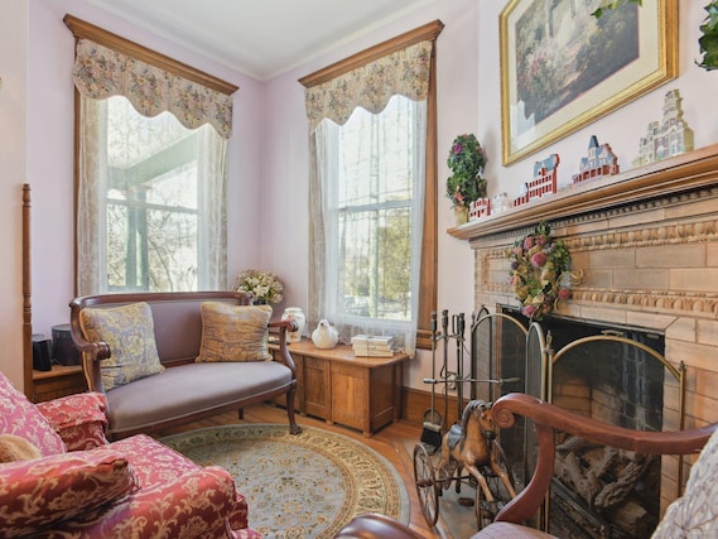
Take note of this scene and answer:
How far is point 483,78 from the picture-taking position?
2567 mm

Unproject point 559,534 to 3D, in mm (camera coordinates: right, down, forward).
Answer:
(826, 1096, 1634)

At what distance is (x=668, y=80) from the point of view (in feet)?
4.15

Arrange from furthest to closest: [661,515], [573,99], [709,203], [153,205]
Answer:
1. [153,205]
2. [573,99]
3. [661,515]
4. [709,203]

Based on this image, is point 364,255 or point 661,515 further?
point 364,255

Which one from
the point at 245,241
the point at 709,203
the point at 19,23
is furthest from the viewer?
the point at 245,241

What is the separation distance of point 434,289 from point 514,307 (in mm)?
840

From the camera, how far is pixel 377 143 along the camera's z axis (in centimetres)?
310

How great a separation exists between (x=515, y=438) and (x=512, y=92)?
193cm

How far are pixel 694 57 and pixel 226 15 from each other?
3.04 metres

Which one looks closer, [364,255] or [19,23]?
[19,23]

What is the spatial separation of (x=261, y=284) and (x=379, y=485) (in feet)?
6.75

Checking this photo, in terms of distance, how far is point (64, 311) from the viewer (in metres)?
2.65

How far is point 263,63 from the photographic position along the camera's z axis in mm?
3673

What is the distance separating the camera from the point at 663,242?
4.03 ft

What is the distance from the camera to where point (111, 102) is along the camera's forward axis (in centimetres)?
289

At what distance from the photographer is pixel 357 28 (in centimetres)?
316

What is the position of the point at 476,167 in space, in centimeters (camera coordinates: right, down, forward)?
(74, -65, 248)

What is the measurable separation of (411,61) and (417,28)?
251mm

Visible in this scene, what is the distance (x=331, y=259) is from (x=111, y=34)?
2.37m

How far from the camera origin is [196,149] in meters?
3.43

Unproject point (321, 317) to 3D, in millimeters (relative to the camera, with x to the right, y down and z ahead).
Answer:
(-333, 413, 3325)
